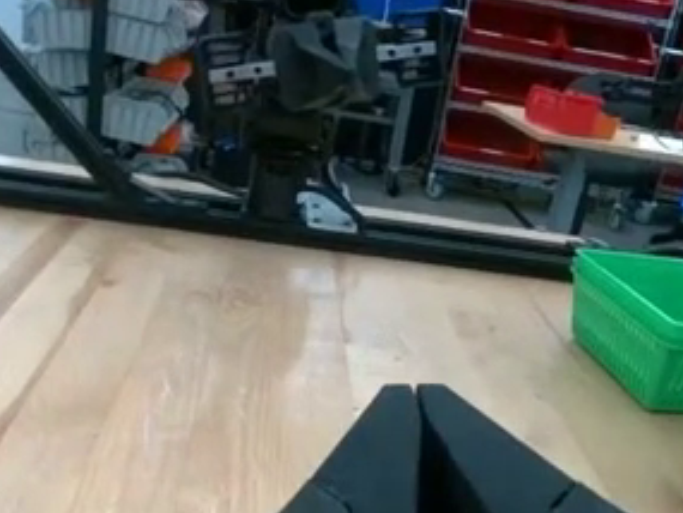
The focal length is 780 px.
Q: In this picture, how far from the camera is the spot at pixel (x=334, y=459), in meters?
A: About 0.081 meters.
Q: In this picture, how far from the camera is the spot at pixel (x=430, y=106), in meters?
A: About 4.790 meters.
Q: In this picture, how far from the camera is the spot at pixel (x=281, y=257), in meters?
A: About 0.710 meters.
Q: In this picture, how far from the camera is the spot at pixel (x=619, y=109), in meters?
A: About 3.302 meters.
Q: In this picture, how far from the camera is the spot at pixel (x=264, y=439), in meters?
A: About 0.423 meters.
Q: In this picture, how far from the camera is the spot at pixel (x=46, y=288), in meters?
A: About 0.563 meters.
